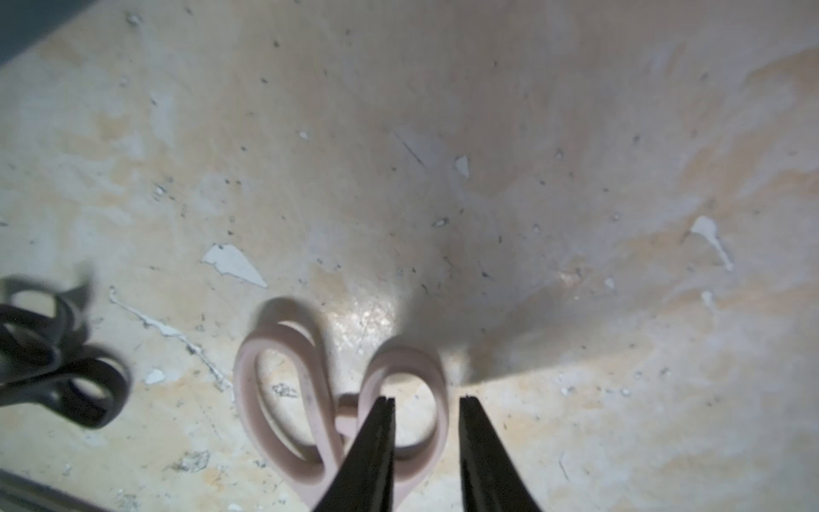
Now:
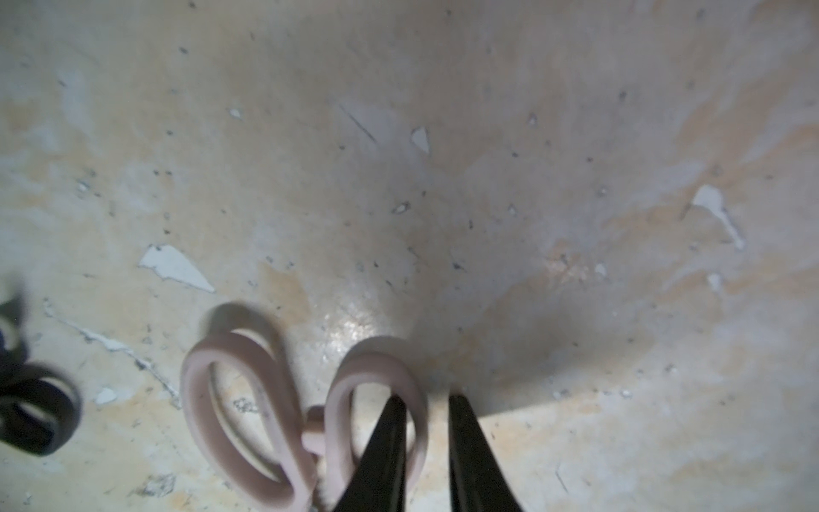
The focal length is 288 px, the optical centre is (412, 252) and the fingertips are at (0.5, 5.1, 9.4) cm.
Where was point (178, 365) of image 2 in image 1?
[231, 351]
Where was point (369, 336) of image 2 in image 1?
[402, 332]
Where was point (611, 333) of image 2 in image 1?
[616, 338]
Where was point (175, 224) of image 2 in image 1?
[238, 227]
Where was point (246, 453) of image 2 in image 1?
[280, 434]
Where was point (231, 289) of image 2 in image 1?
[283, 285]
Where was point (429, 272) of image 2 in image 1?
[460, 278]
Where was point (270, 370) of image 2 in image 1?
[313, 359]
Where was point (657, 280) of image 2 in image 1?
[658, 294]
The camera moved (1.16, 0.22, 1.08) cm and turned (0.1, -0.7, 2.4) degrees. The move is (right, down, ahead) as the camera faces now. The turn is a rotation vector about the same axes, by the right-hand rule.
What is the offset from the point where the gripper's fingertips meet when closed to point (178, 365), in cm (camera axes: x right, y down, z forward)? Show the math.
Same point in image 1: (231, 351)
Lens distortion: small
With the camera's turn undone = (231, 351) rotated by (-0.1, 0.7, -2.4) degrees = (240, 358)
Parallax in x = 240 - 178 = 62 px
Pixels from centre = 240 - 412 = -172 px
Depth = (focal length · move right - pixels from centre · move ahead) / parallax = (288 · 1.16 - (-172) · 1.08) / 62 = (334.08 - (-185.76)) / 62 = 519.84 / 62 = 8.4 cm
Right of the camera ≈ -6.9 cm
Down from the camera ≈ 3.1 cm
Offset = (right, down, depth) - fingertips = (-6.9, 3.1, 8.4) - (0.5, 5.1, 9.4) = (-7.4, -2.0, -1.0) cm
Between the fingers? no
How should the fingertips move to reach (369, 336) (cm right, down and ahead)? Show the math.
Same point in image 1: (402, 332)
Lens distortion: small
With the camera's turn undone = (402, 332) rotated by (-0.1, 0.7, -2.4) degrees = (409, 333)
Parallax in x = 409 - 369 = 40 px
Pixels from centre = 409 - 412 = -3 px
Depth = (focal length · move right - pixels from centre · move ahead) / parallax = (288 · 1.16 - (-3) · 1.08) / 40 = (334.08 - (-3.24)) / 40 = 337.32 / 40 = 8.4 cm
Right of the camera ≈ -1.3 cm
Down from the camera ≈ 2.3 cm
Offset = (right, down, depth) - fingertips = (-1.3, 2.3, 8.4) - (0.5, 5.1, 9.4) = (-1.8, -2.8, -1.0) cm
Between the fingers? no
